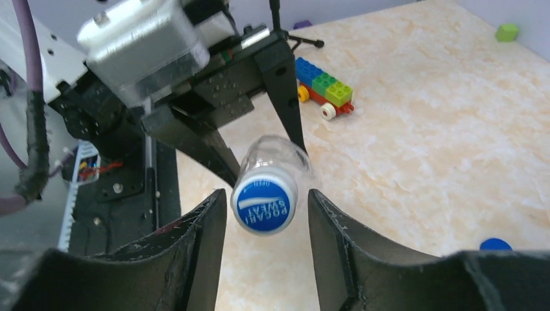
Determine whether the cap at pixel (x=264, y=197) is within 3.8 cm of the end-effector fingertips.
yes
